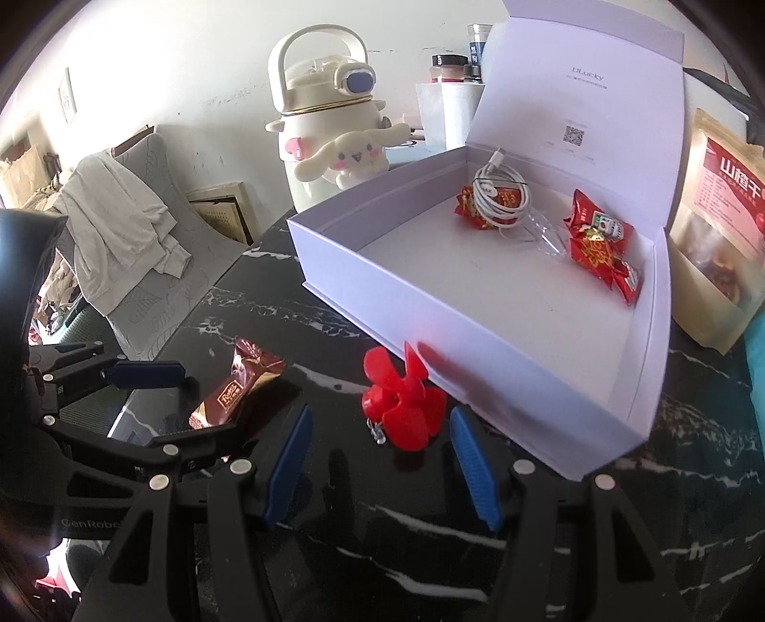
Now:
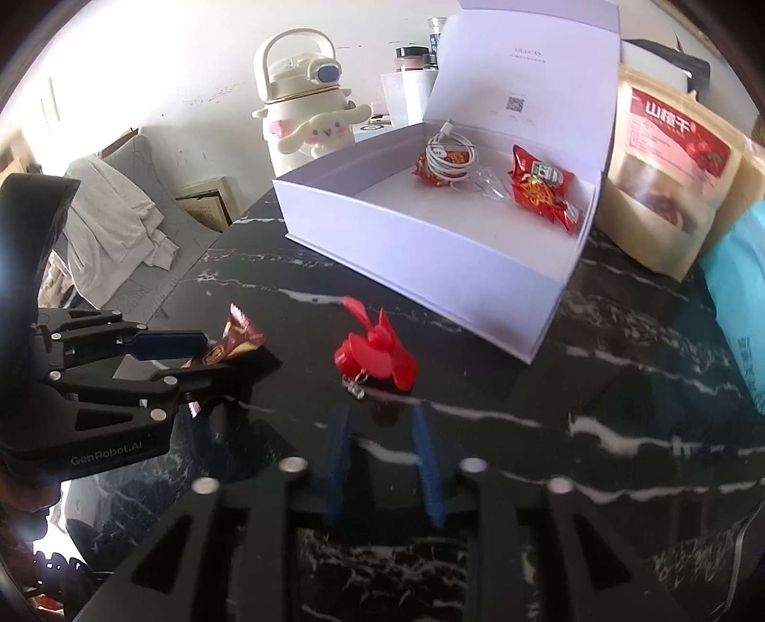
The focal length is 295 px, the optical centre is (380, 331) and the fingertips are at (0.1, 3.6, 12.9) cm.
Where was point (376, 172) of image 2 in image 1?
[411, 206]
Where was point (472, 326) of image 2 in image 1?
[515, 437]
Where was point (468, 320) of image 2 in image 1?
[511, 429]
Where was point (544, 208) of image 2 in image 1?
[602, 270]
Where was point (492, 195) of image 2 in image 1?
[546, 249]
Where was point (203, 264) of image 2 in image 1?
[207, 307]
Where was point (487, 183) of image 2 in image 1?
[541, 232]
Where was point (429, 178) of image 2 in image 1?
[473, 218]
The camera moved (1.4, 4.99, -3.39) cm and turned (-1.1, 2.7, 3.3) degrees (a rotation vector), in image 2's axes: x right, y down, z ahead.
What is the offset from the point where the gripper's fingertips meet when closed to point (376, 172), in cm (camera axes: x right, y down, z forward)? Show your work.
Match in image 1: (411, 206)
Lens distortion: too large to triangulate
Depth by eye ~ 28.1 cm
Right of the camera ~ -0.5 cm
Down from the camera ~ -16.8 cm
From the fingertips = (right, down, depth) - fingertips = (-0.5, -16.8, 28.1) - (0.1, 3.6, 12.9) = (-0.6, -20.4, 15.2) cm
Would the fingertips close on that exact spot? no
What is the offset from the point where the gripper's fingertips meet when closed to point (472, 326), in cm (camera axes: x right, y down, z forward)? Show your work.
Match in image 1: (515, 437)
Lens distortion: too large to triangulate
Depth by eye ~ 16.1 cm
Right of the camera ~ 5.2 cm
Down from the camera ~ -0.3 cm
From the fingertips = (right, down, depth) - fingertips = (5.2, -0.3, 16.1) - (0.1, 3.6, 12.9) = (5.1, -3.9, 3.2) cm
Would the fingertips close on that exact spot? no
